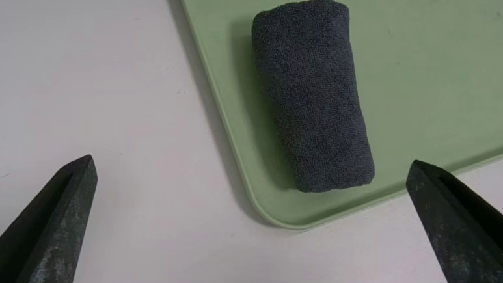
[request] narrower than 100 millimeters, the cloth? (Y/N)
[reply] Y.
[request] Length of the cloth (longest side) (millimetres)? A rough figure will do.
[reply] 126 millimeters.
